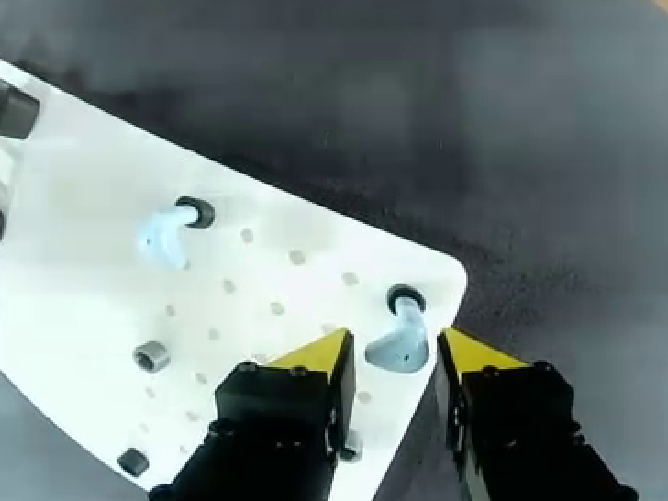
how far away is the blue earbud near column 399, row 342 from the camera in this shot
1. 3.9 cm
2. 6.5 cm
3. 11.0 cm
3.
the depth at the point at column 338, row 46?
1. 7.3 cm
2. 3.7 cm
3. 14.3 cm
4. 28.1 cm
3.
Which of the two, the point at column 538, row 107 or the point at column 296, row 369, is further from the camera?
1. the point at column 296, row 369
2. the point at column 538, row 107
2.
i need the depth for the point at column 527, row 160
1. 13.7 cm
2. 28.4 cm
1.
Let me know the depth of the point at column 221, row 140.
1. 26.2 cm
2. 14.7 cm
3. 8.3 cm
2.
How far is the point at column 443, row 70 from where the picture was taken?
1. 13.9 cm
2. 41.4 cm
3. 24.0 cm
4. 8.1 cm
1.
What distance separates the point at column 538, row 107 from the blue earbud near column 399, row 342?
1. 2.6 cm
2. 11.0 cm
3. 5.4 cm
2.
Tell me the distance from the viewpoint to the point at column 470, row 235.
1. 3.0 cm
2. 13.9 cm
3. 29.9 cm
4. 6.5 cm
2.
